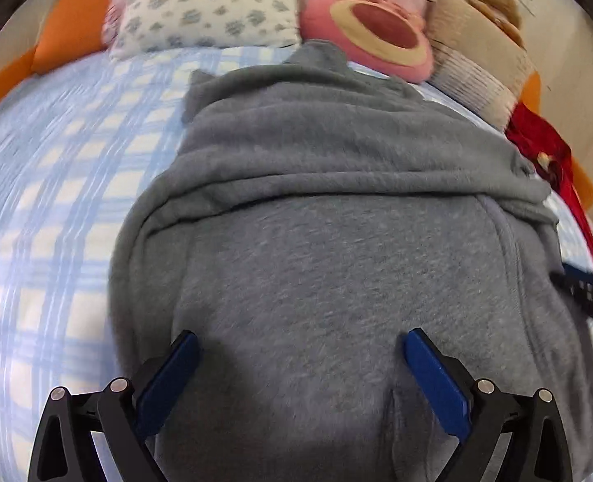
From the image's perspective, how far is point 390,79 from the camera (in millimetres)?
345

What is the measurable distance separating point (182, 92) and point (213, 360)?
280 millimetres

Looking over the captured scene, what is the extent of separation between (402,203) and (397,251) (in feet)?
0.121

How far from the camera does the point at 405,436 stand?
0.077 m

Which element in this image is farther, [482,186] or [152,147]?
[152,147]

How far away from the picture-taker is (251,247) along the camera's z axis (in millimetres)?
119

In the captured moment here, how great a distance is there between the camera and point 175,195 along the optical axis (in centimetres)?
12.9

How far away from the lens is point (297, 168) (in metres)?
0.138

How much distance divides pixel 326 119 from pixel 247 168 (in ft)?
0.189

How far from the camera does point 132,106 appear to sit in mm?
206

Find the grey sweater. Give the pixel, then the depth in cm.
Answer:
[325, 275], 11.6 cm

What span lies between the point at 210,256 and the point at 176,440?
3.47 inches

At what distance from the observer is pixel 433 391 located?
71 millimetres

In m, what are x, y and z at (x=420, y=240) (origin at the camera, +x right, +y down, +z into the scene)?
(0.071, -0.002, 0.133)

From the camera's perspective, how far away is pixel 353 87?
20.2 centimetres

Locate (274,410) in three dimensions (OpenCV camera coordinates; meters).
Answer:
(-0.009, 0.066, 0.083)

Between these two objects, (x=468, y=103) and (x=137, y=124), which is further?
(x=468, y=103)
